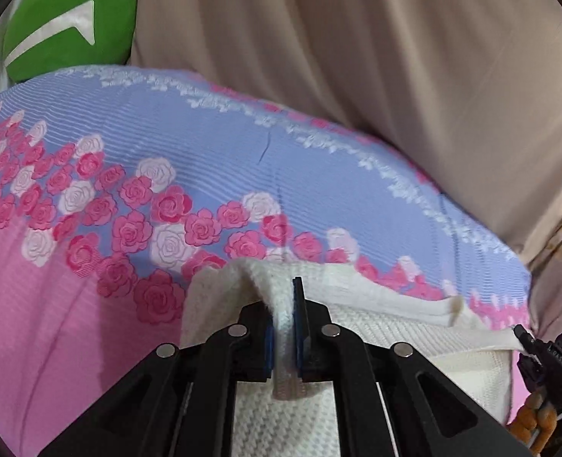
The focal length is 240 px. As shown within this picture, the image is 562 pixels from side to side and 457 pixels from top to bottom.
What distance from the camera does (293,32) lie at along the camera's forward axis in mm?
264

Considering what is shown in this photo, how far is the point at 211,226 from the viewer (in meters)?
0.180

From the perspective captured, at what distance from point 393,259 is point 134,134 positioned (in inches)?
12.33

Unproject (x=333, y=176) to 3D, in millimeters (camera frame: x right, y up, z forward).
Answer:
(61, 61, 266)

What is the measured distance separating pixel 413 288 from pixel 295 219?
163 millimetres

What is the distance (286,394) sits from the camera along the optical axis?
0.257ft

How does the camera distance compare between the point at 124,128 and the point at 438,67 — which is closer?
the point at 124,128

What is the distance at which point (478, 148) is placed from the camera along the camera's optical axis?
0.969ft

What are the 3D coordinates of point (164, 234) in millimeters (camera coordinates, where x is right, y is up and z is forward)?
(-87, -4, 159)

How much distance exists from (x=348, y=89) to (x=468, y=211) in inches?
15.41

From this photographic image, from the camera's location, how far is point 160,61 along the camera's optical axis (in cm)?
31.7

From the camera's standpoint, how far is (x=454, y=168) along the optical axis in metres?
0.352

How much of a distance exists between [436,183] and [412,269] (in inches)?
10.56

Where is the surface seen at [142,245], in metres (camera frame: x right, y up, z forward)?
(-0.100, -0.012, 0.147)

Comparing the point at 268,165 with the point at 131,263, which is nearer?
the point at 131,263

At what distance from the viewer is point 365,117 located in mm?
370

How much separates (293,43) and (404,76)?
0.572ft

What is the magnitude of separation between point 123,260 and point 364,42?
37.5 centimetres

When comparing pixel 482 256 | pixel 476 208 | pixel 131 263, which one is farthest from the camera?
pixel 476 208

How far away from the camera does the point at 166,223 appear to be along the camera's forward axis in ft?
0.537

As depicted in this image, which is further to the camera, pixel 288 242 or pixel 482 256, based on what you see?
pixel 482 256

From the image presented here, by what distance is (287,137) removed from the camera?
26.8 cm

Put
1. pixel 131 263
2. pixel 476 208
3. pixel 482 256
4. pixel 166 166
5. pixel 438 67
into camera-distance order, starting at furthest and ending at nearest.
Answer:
pixel 476 208, pixel 482 256, pixel 438 67, pixel 166 166, pixel 131 263
